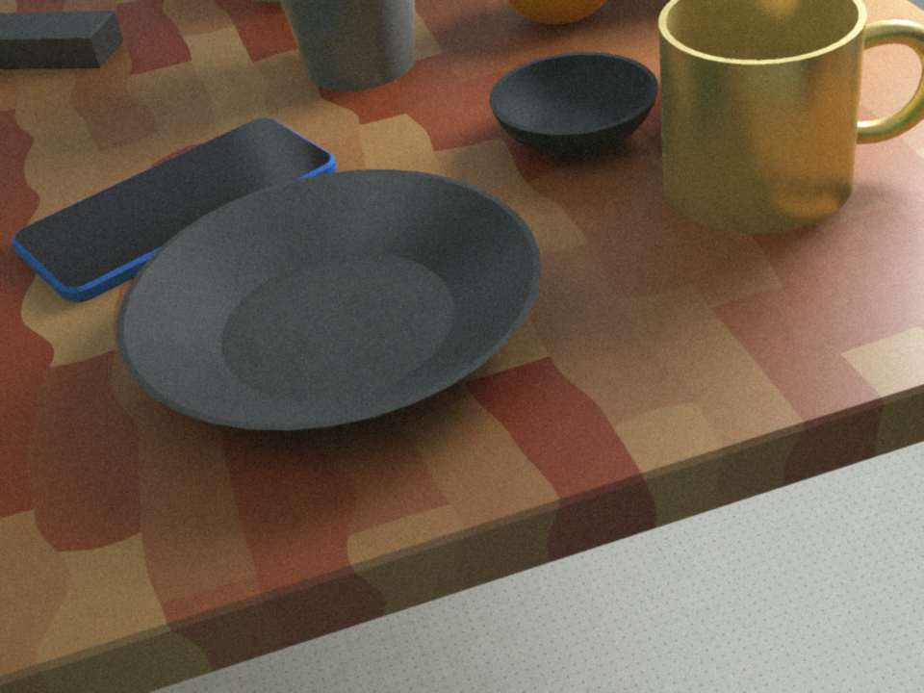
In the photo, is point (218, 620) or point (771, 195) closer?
point (218, 620)

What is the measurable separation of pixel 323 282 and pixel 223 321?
0.046 meters

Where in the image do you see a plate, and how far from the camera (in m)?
[328, 299], 0.545 m

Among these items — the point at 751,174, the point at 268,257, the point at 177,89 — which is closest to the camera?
the point at 751,174

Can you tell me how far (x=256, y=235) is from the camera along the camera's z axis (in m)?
0.572

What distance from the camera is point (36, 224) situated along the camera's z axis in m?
0.614

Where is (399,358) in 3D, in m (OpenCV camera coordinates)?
(-0.025, 0.005, 0.508)

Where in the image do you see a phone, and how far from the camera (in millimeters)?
(161,206), 613 millimeters

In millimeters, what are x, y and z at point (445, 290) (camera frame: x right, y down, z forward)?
(-7, -24, 540)

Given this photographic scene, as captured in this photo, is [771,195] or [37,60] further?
[37,60]

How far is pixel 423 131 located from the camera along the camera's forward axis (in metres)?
0.654

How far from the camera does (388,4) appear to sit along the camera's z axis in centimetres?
66.9

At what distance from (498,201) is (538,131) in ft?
0.191

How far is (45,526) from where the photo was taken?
0.465 m

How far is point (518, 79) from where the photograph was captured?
0.641 metres

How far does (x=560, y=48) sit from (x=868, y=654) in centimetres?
74.4

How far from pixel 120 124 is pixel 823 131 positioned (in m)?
0.380

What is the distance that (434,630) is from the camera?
4.211 ft

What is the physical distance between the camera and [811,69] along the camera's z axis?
1.652ft
